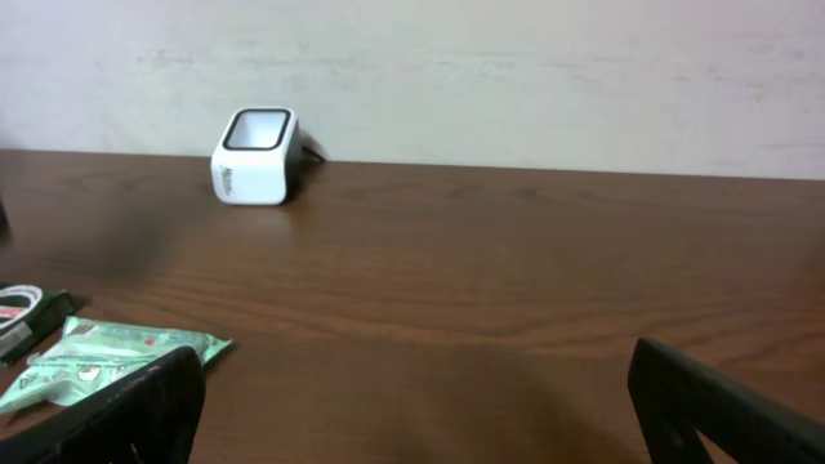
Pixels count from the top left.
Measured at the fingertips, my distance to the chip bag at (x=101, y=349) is 27.5 centimeters.
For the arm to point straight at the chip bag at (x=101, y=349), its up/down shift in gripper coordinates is 11.5 centimeters down.
